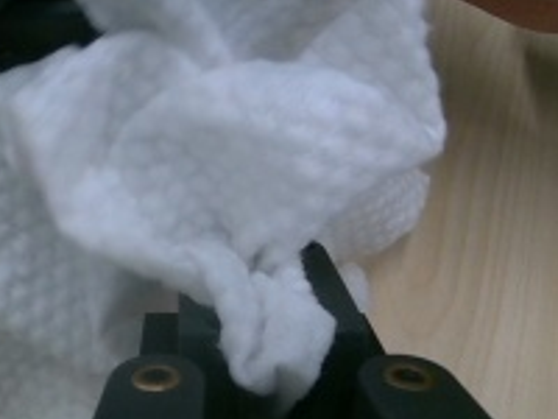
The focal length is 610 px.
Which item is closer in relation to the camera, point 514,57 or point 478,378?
point 478,378

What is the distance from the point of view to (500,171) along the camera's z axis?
0.630 ft

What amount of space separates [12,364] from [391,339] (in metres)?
0.089

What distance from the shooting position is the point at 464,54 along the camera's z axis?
0.219 metres

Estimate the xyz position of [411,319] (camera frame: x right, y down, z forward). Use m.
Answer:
(0.031, 0.027, 0.150)

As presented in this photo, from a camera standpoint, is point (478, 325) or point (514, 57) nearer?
point (478, 325)

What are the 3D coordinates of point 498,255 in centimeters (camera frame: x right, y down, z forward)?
(5.8, 1.3, 17.3)

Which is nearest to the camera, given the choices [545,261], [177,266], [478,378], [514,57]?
[177,266]

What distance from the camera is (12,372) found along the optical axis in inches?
3.43

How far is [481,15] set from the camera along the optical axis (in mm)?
237

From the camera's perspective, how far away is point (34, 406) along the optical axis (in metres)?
0.090

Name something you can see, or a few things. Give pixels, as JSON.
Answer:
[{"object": "crumpled white wipe", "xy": [185, 171]}]

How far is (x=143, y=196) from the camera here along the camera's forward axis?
3.03 inches

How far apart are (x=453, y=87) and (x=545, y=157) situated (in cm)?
3.6

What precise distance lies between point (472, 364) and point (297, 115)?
0.097 m

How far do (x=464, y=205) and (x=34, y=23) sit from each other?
130 millimetres

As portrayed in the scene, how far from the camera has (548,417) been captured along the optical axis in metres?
0.149

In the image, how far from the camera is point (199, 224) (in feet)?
0.261
